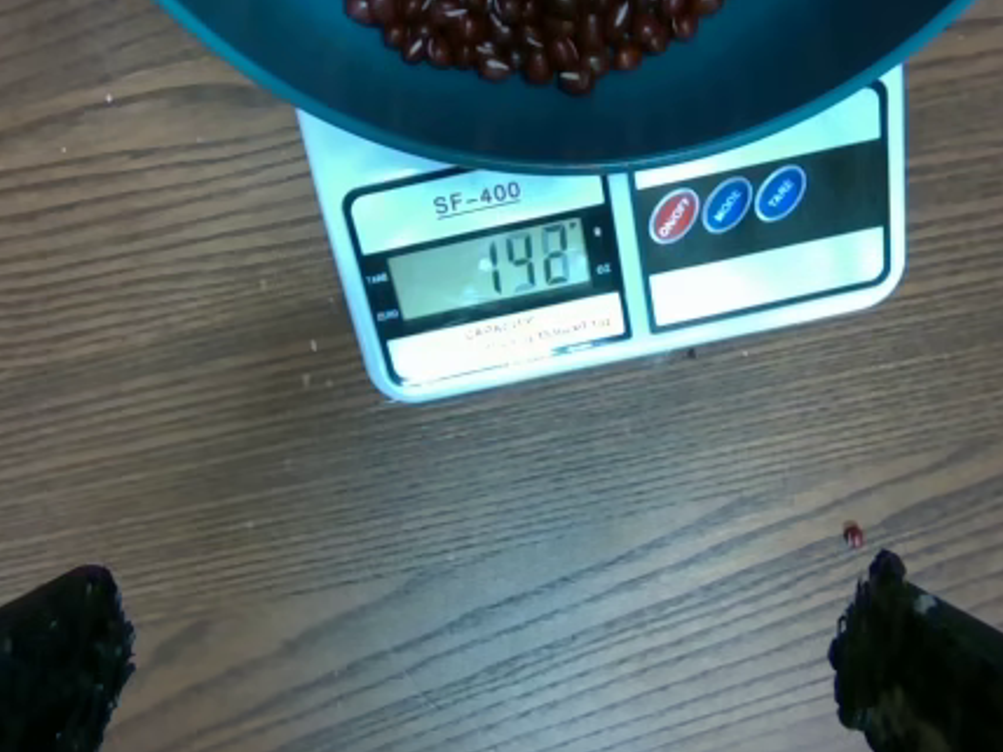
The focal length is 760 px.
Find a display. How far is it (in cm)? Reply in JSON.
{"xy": [526, 261], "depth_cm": 20.5}
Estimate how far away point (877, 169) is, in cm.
20.1
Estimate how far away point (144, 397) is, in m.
0.228
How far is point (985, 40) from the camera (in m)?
0.212
